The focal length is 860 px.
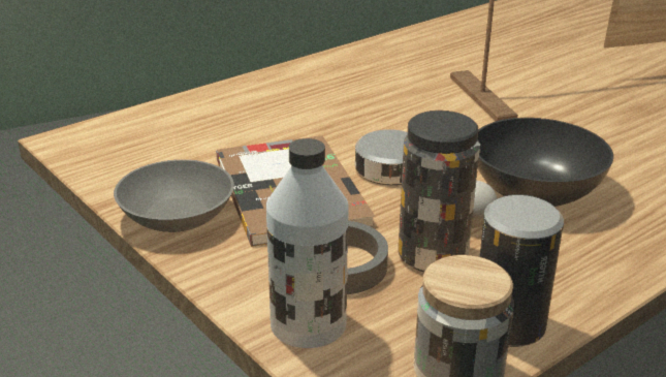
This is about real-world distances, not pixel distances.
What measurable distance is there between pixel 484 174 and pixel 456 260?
0.26 m

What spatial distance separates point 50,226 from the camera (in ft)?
8.24

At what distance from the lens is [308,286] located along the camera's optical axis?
2.399 ft

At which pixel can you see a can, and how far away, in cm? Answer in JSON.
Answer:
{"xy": [381, 156], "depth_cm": 100.3}

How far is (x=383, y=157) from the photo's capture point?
1.00 m

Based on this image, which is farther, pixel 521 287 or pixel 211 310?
pixel 211 310

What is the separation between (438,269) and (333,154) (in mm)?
373

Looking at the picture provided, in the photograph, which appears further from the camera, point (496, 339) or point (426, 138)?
point (426, 138)

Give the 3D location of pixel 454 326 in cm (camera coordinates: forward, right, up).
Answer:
(67.1, 9.4, -10.7)

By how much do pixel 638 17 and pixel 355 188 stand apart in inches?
21.65

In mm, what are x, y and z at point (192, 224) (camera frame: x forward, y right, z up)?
(896, -146, -38)

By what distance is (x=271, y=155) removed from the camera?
104.7 centimetres

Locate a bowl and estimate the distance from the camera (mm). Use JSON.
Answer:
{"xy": [173, 194], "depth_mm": 980}

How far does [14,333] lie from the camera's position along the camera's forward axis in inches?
82.66

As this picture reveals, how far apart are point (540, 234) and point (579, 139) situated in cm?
35.1

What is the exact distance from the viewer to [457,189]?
2.660 ft

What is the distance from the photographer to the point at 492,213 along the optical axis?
731mm

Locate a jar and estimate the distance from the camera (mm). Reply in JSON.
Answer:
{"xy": [463, 326], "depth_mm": 669}

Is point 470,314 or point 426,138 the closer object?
point 470,314

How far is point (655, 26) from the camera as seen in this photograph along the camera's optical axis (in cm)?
126.3
